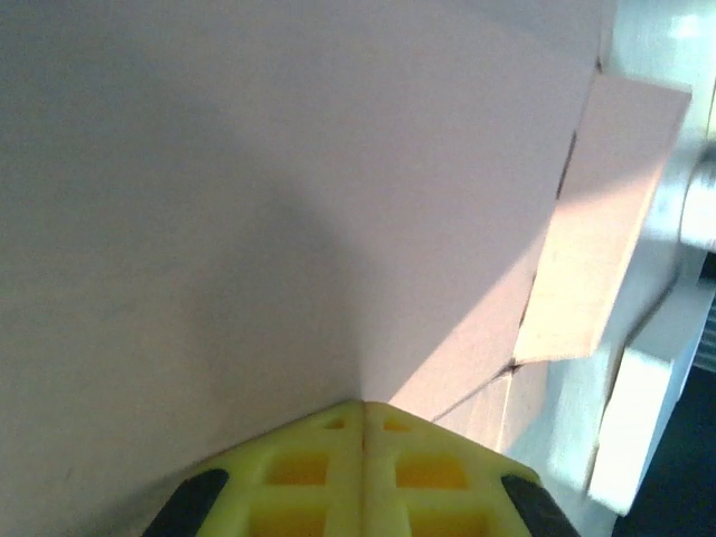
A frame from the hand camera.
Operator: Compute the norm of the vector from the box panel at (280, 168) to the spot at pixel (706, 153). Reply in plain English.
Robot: The Euclidean distance from the box panel at (280, 168) to the spot at pixel (706, 153) measures 441 mm.
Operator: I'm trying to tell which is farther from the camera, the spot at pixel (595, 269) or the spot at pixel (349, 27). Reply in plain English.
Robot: Depth comparison of the spot at pixel (595, 269) and the spot at pixel (349, 27): the farther is the spot at pixel (595, 269).
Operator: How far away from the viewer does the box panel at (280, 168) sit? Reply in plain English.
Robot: The distance from the camera to the box panel at (280, 168) comes out to 70 mm.
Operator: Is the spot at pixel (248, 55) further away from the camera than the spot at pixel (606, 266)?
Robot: no
